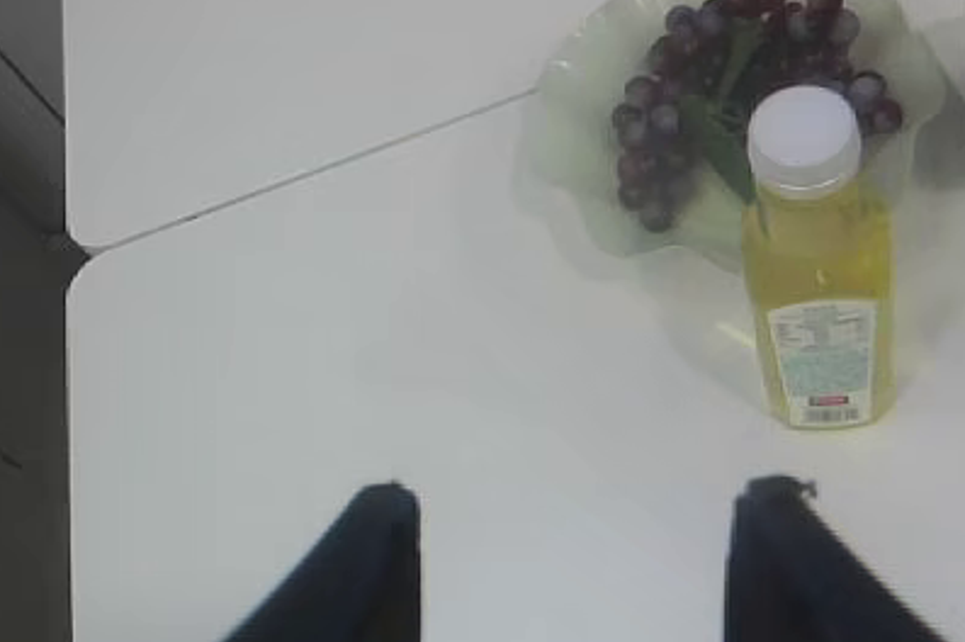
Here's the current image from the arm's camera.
Along the gripper's forward direction, how far do the fingertips have left to the bottle?

approx. 33cm

What lateral offset do the fingertips have to make up to be aligned with the bottle?

10cm to the right

